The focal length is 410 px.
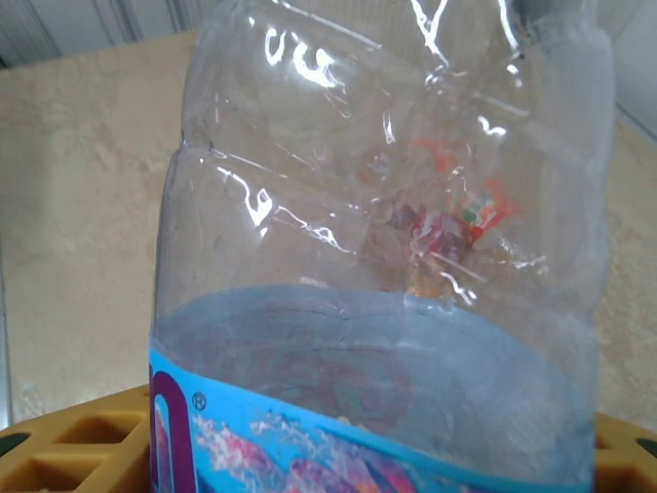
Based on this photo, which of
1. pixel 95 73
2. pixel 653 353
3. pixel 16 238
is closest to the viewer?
pixel 653 353

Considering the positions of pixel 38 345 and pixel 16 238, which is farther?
pixel 16 238

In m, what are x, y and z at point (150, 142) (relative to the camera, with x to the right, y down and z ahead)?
(-0.198, -0.115, 0.453)

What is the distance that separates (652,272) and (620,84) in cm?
35.1

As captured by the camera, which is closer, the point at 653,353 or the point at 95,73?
the point at 653,353

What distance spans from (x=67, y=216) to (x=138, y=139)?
0.116 metres

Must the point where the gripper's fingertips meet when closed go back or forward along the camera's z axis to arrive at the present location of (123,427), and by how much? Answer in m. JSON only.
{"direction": "back", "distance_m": 0.022}

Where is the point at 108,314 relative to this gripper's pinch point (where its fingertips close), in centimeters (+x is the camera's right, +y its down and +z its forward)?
(-19.1, 2.8, 25.7)

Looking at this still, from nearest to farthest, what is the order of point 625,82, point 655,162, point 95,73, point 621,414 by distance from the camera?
point 621,414, point 655,162, point 95,73, point 625,82

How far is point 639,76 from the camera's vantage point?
0.569 m

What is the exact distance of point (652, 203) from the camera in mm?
439

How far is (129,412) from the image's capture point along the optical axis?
0.235 feet

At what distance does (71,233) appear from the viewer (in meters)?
0.390

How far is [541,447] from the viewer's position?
6.5 cm

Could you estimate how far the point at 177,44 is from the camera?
54.6 centimetres

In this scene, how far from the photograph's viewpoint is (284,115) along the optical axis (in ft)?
0.820

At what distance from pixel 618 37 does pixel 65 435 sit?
76.4cm

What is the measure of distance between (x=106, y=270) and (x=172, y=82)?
265 mm

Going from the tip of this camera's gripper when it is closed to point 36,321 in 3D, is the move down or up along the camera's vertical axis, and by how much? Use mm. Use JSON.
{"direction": "down", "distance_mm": 33}

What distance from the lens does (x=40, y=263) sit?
1.223 feet

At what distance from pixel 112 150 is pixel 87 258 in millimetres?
137

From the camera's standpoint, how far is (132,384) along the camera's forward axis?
0.322 metres

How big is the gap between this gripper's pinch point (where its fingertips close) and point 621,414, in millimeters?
349

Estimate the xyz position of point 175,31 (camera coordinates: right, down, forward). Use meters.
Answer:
(-0.234, -0.329, 0.622)

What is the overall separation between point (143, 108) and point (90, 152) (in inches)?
3.26

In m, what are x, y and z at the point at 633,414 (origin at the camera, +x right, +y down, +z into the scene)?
(0.250, 0.138, 0.326)

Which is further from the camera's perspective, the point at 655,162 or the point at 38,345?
the point at 655,162
